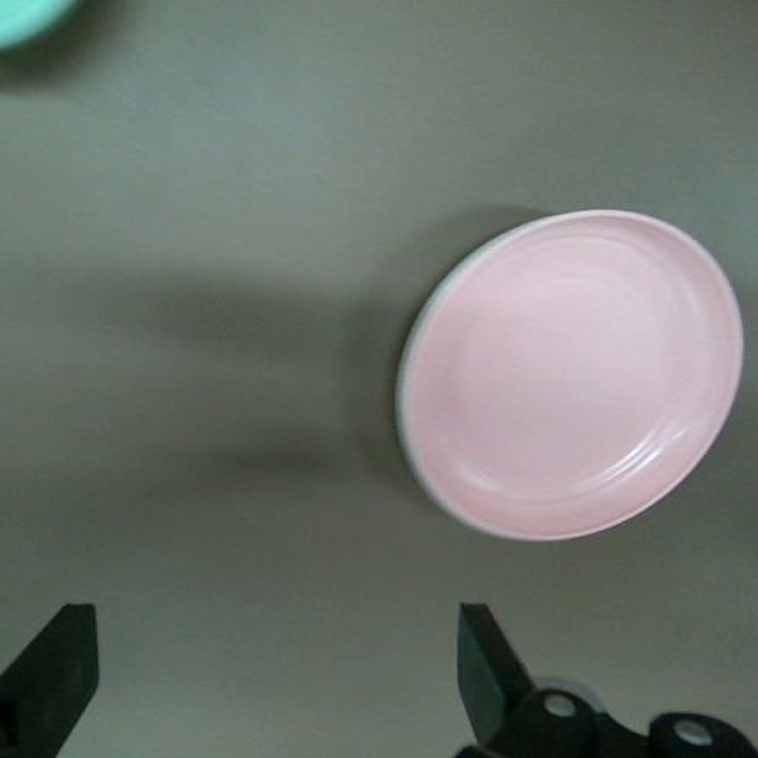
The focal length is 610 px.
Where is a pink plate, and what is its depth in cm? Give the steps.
Pixel: (570, 370)
Edges: (570, 213), (570, 536)
Size in pixels = 536 - 213 = 323 px
Physical size ≈ 19.9 cm
Depth = focal length * physical size / size in pixels = 610 * 19.9 / 323 = 37.6 cm
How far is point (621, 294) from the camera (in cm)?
35.4
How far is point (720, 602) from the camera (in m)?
0.442
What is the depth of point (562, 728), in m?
0.098
